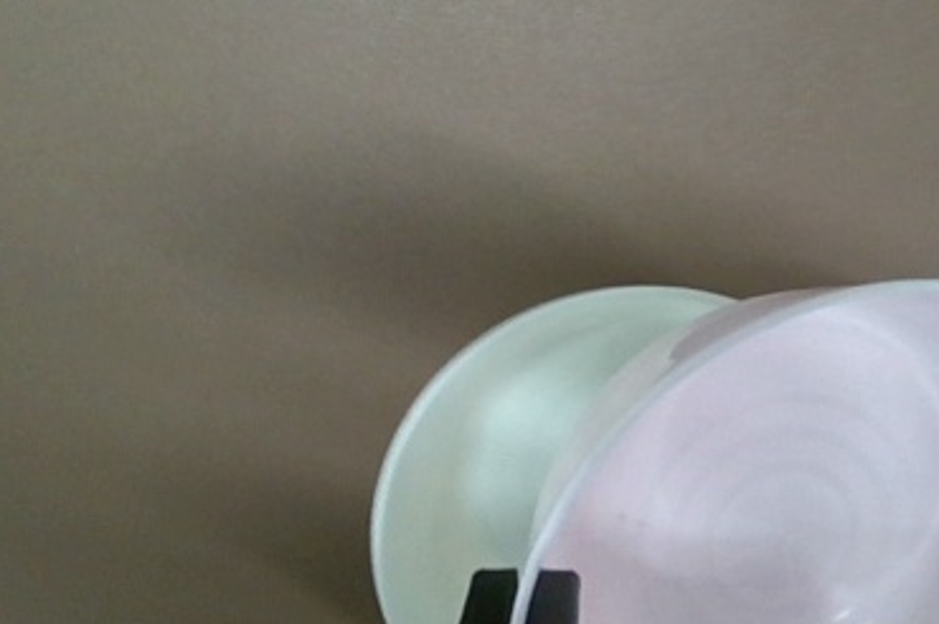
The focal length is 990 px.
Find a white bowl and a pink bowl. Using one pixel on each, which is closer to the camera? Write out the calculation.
White bowl: pixel (488, 450), depth ~ 23.5 cm
Pink bowl: pixel (907, 526), depth ~ 20.8 cm
Comparison: 20.8 < 23.5
Answer: pink bowl
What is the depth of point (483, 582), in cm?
15.4
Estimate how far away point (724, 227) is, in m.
0.250
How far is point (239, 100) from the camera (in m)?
0.244
